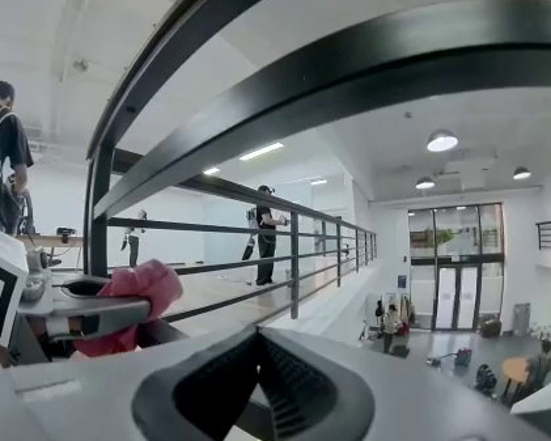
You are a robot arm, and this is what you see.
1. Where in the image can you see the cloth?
<128, 288>
